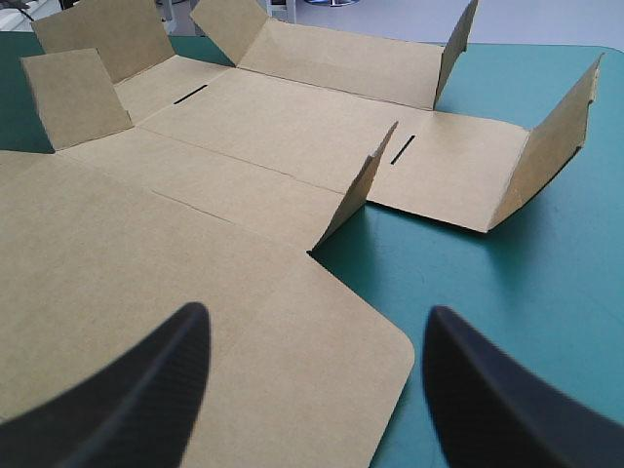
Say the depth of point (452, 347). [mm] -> The camera is 100 mm from point (452, 347).
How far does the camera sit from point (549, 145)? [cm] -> That's 38.4 cm.
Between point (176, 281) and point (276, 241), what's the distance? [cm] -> Roughly 8.1 cm.
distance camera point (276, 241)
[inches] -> Approximately 15.1 in.
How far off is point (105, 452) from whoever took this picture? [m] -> Depth: 0.065 m.
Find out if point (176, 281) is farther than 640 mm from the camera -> No
